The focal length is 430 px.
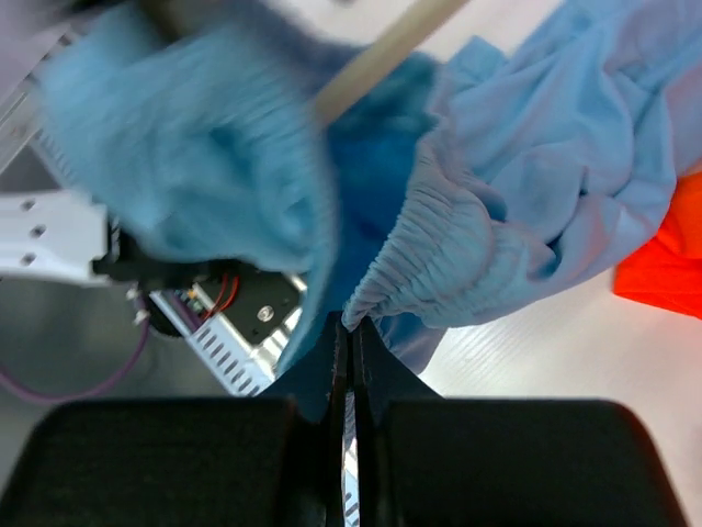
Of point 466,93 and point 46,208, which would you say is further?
point 466,93

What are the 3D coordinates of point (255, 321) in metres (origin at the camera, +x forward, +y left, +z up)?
(0.416, 0.097, -0.051)

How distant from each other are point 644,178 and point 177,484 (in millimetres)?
385

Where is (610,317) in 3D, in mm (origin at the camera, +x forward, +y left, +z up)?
(362, -217, -42)

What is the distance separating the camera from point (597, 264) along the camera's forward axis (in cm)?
32.2

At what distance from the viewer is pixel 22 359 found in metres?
0.469

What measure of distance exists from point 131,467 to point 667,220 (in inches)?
15.64

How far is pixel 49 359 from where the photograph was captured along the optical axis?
1.520 ft

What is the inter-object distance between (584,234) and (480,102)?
0.451 feet

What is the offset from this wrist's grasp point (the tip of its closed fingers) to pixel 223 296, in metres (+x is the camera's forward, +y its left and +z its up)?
(0.274, 0.129, -0.009)

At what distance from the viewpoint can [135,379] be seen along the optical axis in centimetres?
44.3

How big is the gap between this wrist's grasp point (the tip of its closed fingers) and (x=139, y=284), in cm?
21.5

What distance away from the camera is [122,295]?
1.479 feet

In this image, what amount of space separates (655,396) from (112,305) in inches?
20.52

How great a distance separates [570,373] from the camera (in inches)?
14.41

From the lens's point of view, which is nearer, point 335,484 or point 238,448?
point 238,448

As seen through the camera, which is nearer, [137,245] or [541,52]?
[137,245]

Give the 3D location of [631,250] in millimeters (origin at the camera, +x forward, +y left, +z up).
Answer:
(328, -212, 13)

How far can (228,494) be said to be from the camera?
0.030 metres

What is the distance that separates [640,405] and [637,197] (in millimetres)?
174

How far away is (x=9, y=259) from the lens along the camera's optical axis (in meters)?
0.259

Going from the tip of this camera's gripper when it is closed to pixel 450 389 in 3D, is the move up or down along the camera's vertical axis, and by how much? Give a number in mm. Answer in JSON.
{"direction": "down", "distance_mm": 89}

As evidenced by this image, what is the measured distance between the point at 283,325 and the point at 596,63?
0.342 meters

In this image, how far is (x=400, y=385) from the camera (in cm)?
8.5

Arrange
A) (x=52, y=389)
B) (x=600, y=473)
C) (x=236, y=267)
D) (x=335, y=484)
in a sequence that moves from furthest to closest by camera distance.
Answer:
(x=52, y=389)
(x=236, y=267)
(x=335, y=484)
(x=600, y=473)

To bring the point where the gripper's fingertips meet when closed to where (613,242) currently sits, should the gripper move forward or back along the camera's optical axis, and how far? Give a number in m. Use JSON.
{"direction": "forward", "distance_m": 0.165}

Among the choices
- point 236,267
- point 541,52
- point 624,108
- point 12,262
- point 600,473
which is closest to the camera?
point 600,473
